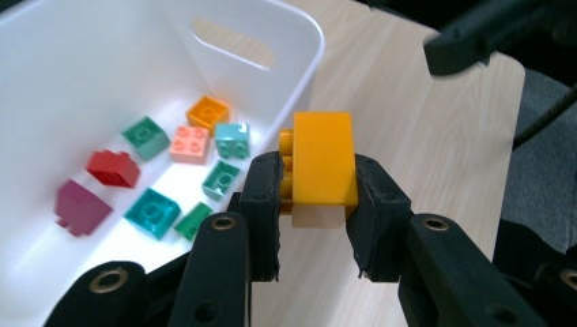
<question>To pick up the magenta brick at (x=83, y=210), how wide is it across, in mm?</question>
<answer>About 39 millimeters.</answer>
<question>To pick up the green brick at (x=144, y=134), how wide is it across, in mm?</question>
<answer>About 31 millimeters.</answer>
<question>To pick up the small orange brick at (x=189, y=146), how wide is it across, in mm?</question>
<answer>About 33 millimeters.</answer>
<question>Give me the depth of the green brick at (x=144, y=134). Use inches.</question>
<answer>It's about 11.5 inches away.</answer>
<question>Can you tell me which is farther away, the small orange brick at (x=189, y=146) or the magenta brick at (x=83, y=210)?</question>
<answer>The small orange brick, by depth.</answer>
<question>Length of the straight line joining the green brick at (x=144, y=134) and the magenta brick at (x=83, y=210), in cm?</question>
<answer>Around 8.9 centimeters, point to point.</answer>
